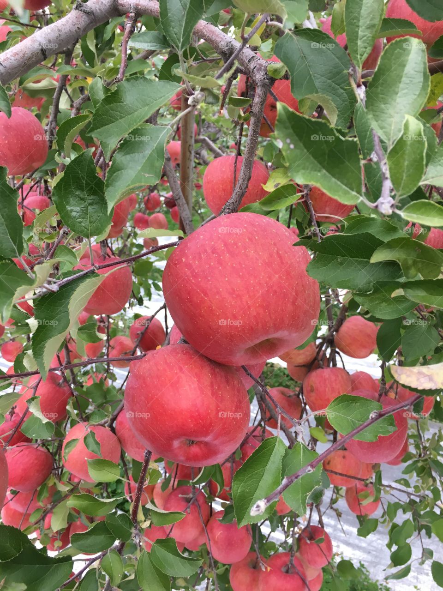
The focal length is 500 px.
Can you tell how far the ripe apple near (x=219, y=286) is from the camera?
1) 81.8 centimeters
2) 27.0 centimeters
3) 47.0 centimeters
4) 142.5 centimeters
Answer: 2
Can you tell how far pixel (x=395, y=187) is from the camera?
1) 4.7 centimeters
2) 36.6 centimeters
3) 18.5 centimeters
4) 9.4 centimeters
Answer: 3
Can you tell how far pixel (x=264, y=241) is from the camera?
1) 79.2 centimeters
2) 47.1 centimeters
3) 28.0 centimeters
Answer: 3
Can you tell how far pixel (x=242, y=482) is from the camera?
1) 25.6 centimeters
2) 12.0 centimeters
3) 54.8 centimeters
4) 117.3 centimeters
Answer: 1
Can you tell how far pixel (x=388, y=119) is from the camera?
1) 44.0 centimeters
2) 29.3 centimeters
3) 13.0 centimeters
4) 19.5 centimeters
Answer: 4
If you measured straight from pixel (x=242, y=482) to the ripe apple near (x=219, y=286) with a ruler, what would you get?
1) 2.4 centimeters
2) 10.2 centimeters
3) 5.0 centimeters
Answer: 2
